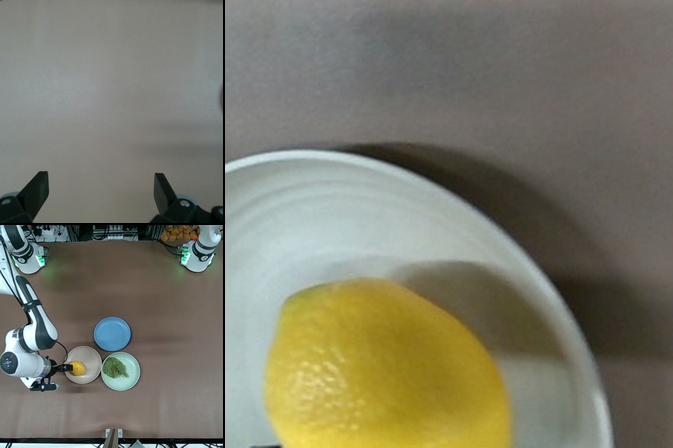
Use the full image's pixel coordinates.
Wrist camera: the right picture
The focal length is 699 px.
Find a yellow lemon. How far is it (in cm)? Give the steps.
Pixel: (385, 393)
Edges: (275, 431), (492, 359)
Size in pixels = √((492 - 275)² + (431 - 359)²) = 229 px
Physical size ≈ 6.7 cm
Depth = focal length × physical size / size in pixels = 699 × 6.7 / 229 = 20.5 cm
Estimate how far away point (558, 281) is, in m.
0.239
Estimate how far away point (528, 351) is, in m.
0.240
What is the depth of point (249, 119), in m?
0.255
